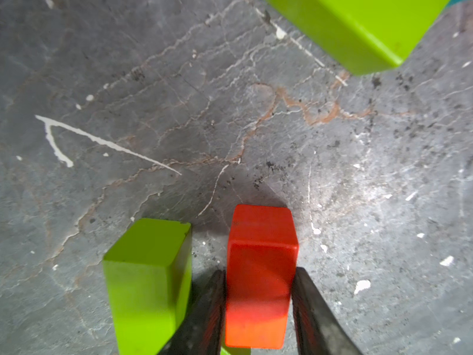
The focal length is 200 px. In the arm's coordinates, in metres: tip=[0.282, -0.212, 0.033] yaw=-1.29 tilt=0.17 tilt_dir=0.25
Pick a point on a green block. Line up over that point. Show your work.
Green block: pixel (147, 261)
Going straight down, the gripper lands at: (259, 284)
Gap right in the picture ~ -0.047 m
Gap up in the picture ~ 0.019 m
Picture right, in the arm's axes = (cos(yaw), sin(yaw)) = (cos(-1.29), sin(-1.29)) = (0.277, -0.961)
Picture up, in the arm's axes = (-sin(yaw), cos(yaw)) = (0.961, 0.277)
Move = gap right * picture right + gap up * picture up = -0.047 * (0.277, -0.961) + 0.019 * (0.961, 0.277) = (0.005, 0.050) m
Goal = tip + move = (0.282, -0.212) + (0.005, 0.050) = (0.287, -0.162) m
Distance to move = sqrt(0.005**2 + 0.050**2) = 0.050 m
Lined up already (within 0.02 m)? 0.050 >= 0.02, so no
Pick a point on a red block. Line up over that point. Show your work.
Red block: pixel (262, 243)
Going straight down, the gripper lands at: (259, 284)
Gap right in the picture ~ 0.001 m
Gap up in the picture ~ 0.027 m
Picture right, in the arm's axes = (cos(yaw), sin(yaw)) = (cos(-1.29), sin(-1.29)) = (0.277, -0.961)
Picture up, in the arm's axes = (-sin(yaw), cos(yaw)) = (0.961, 0.277)
Move = gap right * picture right + gap up * picture up = 0.001 * (0.277, -0.961) + 0.027 * (0.961, 0.277) = (0.026, 0.007) m
Goal = tip + move = (0.282, -0.212) + (0.026, 0.007) = (0.308, -0.205) m
Distance to move = sqrt(0.026**2 + 0.007**2) = 0.027 m
Lined up already (within 0.02 m)? 0.027 >= 0.02, so no
